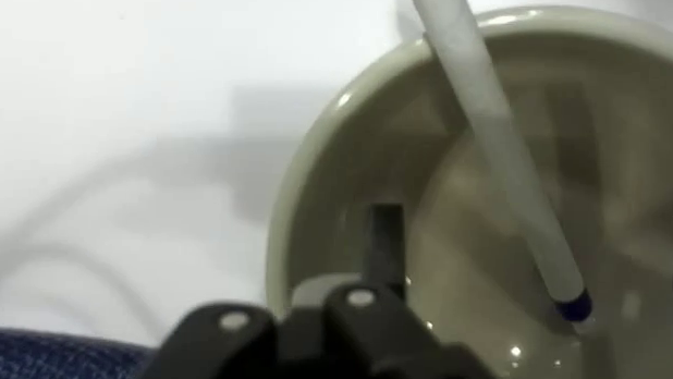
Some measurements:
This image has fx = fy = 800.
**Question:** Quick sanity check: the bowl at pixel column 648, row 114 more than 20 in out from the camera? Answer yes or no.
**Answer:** no

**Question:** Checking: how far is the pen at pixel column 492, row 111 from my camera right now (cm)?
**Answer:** 18.5

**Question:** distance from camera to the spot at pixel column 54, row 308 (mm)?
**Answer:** 268

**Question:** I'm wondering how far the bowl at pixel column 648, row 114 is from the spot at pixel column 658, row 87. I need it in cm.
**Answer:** 2.1

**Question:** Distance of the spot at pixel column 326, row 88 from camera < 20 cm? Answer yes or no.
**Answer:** no

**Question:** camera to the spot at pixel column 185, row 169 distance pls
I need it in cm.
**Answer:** 25.2

